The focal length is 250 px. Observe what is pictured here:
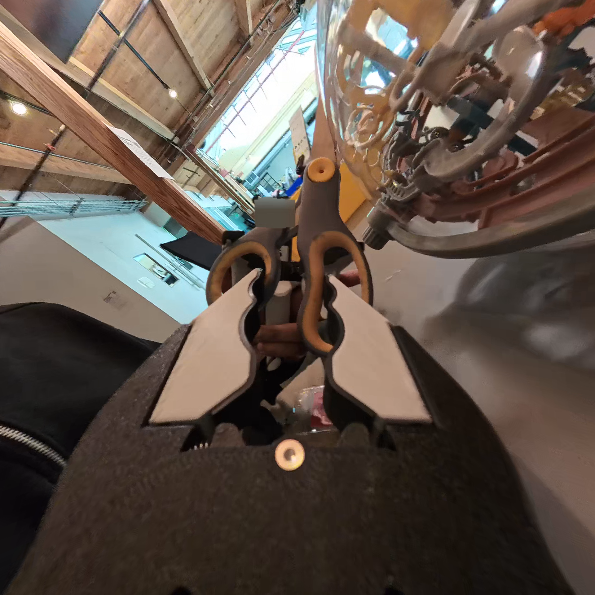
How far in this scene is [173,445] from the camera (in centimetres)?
5.7

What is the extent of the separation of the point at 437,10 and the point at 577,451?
152 mm

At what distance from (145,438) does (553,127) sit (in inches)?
5.93

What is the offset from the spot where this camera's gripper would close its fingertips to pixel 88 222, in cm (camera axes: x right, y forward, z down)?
(-348.2, 401.2, -123.9)

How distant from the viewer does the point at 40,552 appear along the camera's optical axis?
0.04 metres

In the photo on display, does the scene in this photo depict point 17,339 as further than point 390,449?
Yes

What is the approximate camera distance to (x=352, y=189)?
19.56 inches

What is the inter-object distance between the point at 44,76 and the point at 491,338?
2486 mm

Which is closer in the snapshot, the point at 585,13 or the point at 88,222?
the point at 585,13

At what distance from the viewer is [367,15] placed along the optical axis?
0.257ft

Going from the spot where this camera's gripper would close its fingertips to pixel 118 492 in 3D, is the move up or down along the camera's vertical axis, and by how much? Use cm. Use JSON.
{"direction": "down", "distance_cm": 5.3}

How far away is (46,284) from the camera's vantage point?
3.53 metres

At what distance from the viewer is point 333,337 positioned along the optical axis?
0.11 meters

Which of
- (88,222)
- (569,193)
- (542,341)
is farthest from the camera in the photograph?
(88,222)

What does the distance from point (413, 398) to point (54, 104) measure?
2440 millimetres

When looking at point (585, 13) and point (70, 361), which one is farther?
point (70, 361)

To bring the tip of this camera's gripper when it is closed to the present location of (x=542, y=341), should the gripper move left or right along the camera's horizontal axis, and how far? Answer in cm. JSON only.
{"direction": "right", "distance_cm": 11.7}

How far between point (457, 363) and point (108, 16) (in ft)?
15.36

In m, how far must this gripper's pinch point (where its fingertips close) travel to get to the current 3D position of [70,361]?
0.29

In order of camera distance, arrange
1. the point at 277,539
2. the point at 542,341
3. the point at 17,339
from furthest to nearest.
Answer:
1. the point at 17,339
2. the point at 542,341
3. the point at 277,539

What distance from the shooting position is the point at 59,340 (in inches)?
11.45

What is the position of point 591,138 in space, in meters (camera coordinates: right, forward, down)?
(0.090, 0.077, -0.049)

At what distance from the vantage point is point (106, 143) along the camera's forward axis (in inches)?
63.87

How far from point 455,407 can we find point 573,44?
11.1cm

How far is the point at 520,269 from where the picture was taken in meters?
0.15

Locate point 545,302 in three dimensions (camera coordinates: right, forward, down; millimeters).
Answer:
(129, 130, 2)

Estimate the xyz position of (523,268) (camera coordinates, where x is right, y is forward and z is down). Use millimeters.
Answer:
(137, 151, -18)
